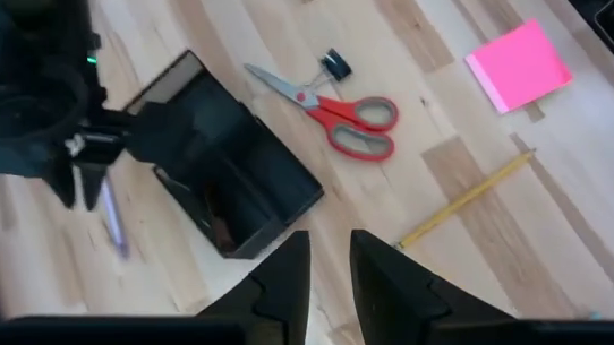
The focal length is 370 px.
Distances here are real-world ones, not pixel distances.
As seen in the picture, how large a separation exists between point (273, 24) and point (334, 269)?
0.296 m

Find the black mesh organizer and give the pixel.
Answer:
(216,157)

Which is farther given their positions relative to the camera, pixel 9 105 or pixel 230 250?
pixel 230 250

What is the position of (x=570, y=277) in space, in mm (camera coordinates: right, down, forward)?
(251, 101, 349)

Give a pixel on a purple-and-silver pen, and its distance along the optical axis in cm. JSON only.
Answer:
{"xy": [112, 222], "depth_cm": 40.1}

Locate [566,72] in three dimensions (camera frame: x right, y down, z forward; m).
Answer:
(0.263, -0.101, 0.378)

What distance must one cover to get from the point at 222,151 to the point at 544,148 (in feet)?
1.103

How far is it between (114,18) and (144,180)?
0.224 m

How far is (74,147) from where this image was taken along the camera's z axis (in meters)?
0.276

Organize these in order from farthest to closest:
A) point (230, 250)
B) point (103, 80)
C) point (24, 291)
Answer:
1. point (103, 80)
2. point (24, 291)
3. point (230, 250)

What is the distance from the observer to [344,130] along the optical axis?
40.4 centimetres

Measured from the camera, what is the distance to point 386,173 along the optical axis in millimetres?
390

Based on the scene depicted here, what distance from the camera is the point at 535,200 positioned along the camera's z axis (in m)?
0.370

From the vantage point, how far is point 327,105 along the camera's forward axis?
40.6 centimetres

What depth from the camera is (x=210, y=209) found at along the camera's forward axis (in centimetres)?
36.3

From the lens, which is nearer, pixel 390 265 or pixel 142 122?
pixel 390 265

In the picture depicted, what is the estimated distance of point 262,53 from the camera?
43.7 cm

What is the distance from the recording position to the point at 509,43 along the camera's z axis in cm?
40.0

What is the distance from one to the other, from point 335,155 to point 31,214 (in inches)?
14.07
